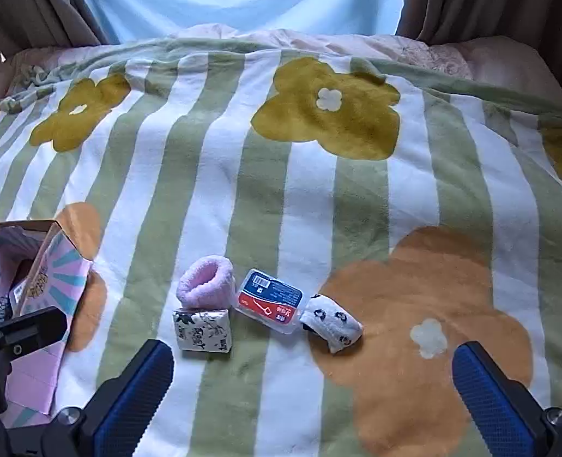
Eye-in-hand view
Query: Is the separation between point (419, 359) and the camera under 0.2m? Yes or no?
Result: no
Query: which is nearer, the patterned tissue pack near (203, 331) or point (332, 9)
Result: patterned tissue pack near (203, 331)
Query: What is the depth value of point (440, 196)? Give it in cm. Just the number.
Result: 39.0
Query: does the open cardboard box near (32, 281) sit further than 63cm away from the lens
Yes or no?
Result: no
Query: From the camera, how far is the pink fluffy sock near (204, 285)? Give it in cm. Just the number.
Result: 36.0
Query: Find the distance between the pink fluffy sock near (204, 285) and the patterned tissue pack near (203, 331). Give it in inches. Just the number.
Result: 2.0
